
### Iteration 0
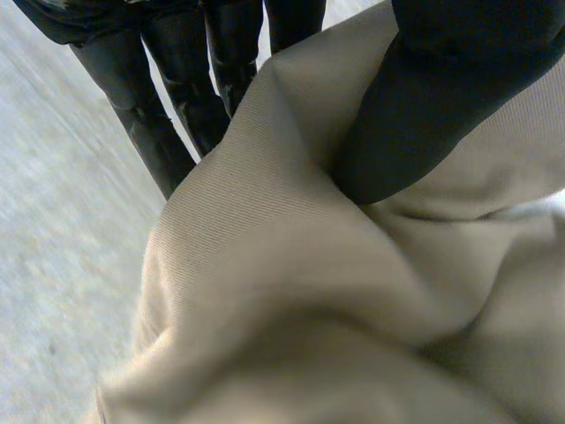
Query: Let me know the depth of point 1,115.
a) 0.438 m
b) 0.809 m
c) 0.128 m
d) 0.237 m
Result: a) 0.438 m
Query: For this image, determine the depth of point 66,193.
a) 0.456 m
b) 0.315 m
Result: a) 0.456 m
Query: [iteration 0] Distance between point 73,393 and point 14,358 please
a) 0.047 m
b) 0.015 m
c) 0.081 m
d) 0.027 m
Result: c) 0.081 m

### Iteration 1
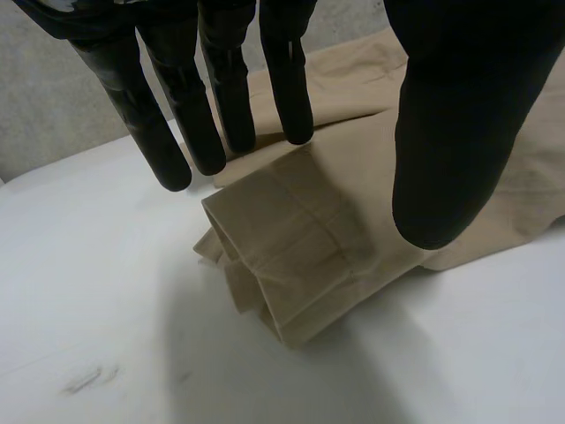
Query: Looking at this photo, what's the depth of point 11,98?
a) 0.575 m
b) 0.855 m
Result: a) 0.575 m
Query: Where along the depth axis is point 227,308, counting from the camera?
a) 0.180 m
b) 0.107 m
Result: a) 0.180 m
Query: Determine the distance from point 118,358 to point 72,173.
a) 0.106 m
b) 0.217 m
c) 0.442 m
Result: c) 0.442 m
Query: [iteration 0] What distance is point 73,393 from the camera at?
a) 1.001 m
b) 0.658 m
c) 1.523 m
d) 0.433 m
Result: d) 0.433 m

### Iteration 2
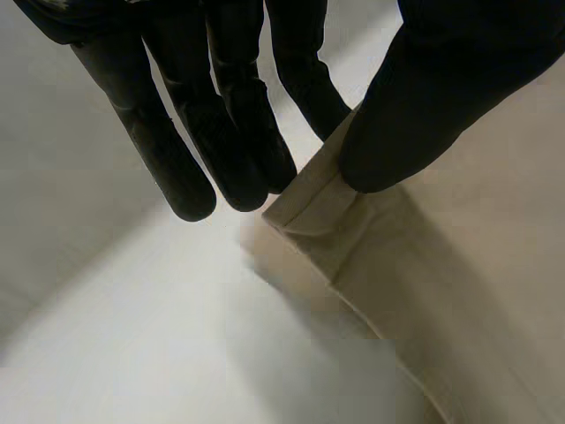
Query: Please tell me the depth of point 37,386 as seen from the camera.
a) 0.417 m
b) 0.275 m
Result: a) 0.417 m
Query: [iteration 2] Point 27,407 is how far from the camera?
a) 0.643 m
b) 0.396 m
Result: b) 0.396 m
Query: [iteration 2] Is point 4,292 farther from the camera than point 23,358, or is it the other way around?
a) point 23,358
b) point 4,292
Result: b) point 4,292
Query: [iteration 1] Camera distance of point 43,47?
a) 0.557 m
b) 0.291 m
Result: a) 0.557 m
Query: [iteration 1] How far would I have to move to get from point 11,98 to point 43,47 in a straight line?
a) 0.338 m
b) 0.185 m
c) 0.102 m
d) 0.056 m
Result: c) 0.102 m
